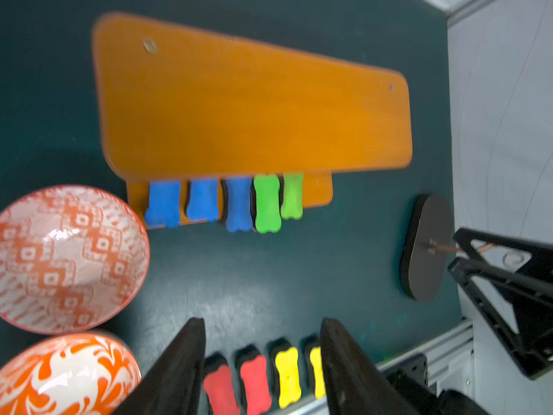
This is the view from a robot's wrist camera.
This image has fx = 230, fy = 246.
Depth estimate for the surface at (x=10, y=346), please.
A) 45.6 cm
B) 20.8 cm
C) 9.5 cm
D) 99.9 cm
B

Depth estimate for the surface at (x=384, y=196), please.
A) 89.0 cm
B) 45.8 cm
B

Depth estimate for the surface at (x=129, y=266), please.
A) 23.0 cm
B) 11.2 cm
A

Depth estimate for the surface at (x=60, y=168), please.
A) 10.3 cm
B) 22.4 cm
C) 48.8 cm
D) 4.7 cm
B

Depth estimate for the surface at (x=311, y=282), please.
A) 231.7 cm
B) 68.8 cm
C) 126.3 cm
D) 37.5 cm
D

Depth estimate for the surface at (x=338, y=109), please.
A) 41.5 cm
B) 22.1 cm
B

